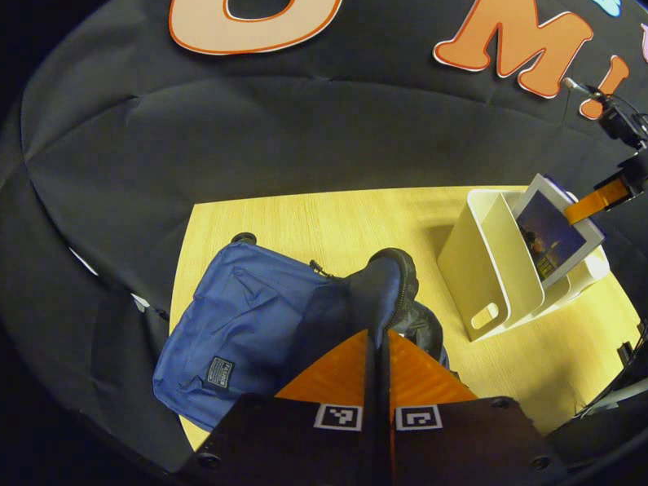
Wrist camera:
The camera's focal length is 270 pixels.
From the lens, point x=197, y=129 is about 42 centimetres away.
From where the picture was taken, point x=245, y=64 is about 32 centimetres away.
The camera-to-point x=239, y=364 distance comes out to 29 centimetres.
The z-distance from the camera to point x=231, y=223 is 59 centimetres.
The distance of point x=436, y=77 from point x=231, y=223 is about 56 centimetres.
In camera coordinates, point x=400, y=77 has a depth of 35 centimetres.
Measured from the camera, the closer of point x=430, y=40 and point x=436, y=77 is point x=430, y=40.
